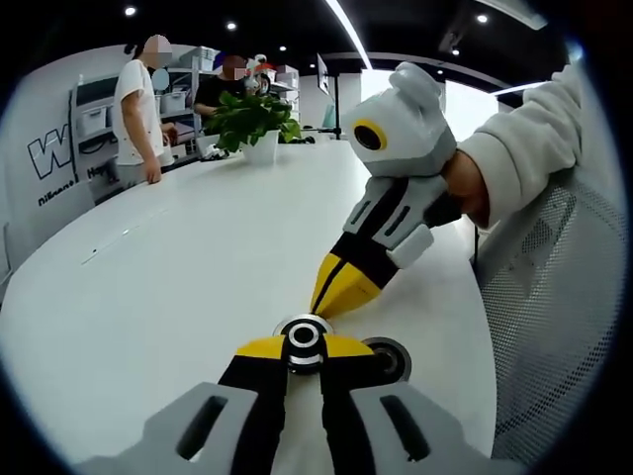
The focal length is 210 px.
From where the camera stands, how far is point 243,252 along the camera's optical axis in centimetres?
24.1

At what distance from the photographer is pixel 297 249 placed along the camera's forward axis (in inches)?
9.68

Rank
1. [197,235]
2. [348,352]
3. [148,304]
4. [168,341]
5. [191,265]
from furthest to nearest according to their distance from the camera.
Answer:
[197,235], [191,265], [148,304], [168,341], [348,352]

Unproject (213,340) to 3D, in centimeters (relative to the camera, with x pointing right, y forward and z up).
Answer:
(-7.8, 13.8, -7.8)

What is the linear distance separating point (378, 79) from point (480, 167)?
5662 millimetres

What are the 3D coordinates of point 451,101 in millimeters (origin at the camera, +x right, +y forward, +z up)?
(3518, 3465, 3530)

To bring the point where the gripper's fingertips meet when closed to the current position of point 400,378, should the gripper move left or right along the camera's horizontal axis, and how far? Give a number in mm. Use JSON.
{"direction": "right", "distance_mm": 49}

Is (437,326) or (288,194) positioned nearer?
(437,326)

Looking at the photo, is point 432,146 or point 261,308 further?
point 261,308

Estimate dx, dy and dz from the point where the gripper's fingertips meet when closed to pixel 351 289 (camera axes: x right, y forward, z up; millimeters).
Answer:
(22, 17, 27)

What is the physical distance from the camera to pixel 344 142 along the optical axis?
149.7 cm

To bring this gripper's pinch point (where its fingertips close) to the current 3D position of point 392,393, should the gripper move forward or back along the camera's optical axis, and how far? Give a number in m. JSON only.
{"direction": "back", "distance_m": 0.062}

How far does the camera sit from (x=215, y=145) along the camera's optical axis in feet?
3.185

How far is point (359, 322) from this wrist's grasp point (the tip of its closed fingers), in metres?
0.054

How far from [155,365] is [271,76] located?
4.172 metres

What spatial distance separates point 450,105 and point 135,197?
19.866 ft

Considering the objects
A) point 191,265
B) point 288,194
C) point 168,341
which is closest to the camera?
point 168,341

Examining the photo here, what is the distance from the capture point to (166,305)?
163mm

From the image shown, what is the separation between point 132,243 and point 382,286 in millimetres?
381

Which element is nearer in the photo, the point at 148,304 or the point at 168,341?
the point at 168,341

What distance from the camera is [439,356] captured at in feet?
0.392

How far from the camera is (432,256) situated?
229mm

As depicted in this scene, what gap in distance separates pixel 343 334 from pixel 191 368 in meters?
0.120

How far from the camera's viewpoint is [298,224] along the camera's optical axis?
0.992ft

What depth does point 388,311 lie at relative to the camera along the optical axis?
16.4 cm

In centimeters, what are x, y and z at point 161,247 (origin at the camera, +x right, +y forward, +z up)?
(-22.2, 25.1, -0.9)

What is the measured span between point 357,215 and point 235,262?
5.62 inches
